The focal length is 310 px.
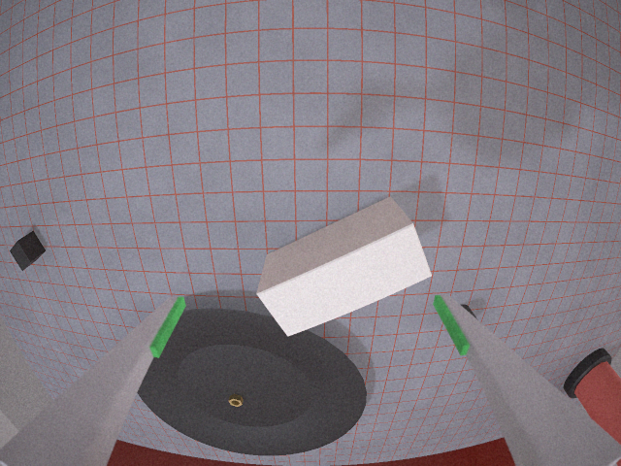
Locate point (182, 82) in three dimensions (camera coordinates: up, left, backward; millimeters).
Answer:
(97, 82, -172)

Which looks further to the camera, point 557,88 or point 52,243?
point 52,243

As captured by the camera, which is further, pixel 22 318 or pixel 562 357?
pixel 562 357

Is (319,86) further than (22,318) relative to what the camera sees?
No

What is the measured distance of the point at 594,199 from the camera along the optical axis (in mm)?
202

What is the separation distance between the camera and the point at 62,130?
0.179m

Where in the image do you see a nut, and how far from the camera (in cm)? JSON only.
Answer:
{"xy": [236, 400], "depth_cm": 27.5}

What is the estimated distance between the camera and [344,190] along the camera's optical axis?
0.203 m

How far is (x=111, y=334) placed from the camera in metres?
0.258

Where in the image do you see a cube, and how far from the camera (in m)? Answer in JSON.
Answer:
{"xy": [27, 250], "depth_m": 0.199}

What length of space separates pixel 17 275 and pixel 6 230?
0.179ft

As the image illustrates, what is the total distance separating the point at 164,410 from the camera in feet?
0.931

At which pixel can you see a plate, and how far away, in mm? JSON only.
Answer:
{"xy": [268, 376], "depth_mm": 268}

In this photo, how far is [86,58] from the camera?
15.9 cm

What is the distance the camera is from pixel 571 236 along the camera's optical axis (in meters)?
0.217

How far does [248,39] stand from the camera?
6.41 inches

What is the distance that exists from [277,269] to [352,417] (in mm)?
200

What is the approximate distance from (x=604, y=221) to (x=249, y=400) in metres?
0.410

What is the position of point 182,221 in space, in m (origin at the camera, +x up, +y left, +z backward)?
(0.008, 0.092, -0.211)

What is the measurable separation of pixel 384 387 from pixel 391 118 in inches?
9.93

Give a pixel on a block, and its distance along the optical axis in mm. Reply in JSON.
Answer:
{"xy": [343, 267], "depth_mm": 167}
